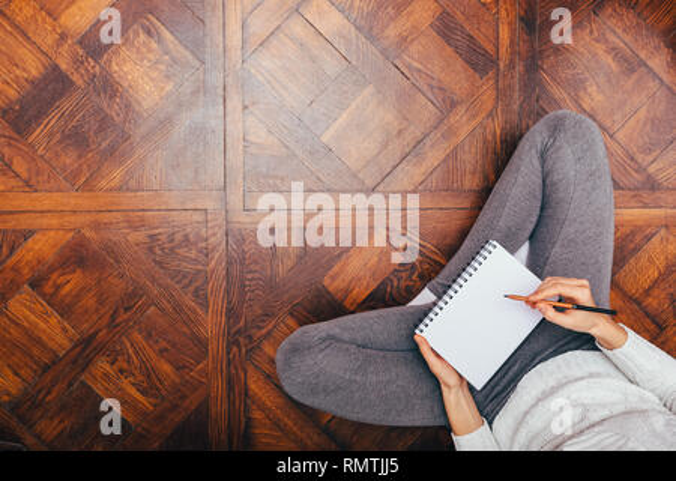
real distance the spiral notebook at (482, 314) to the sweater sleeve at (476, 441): 0.20 meters.
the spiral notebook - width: 0.16 meters.
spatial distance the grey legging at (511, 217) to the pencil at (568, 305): 0.22 meters.
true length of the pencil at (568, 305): 0.17 meters.
